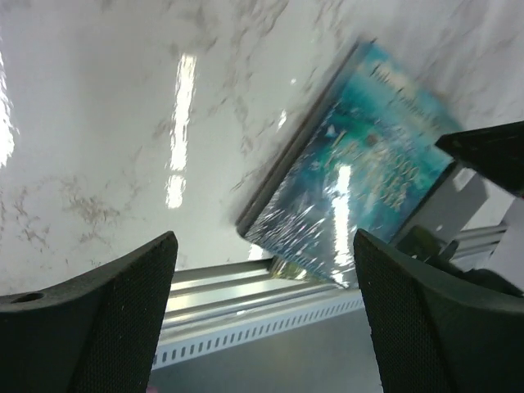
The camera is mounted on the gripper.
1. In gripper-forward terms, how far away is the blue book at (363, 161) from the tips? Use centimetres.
Around 14.7 cm forward.
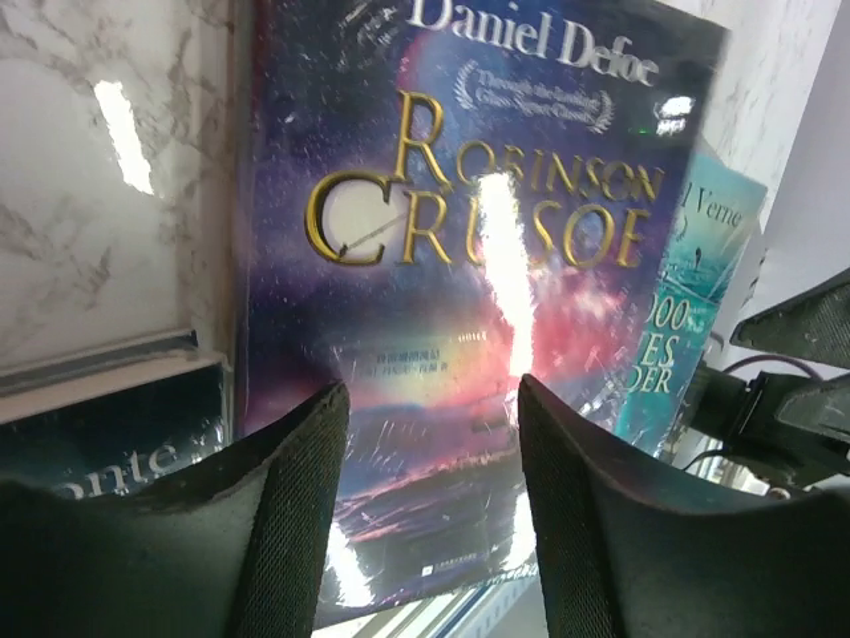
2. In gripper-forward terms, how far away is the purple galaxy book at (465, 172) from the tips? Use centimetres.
Around 4.1 cm forward.
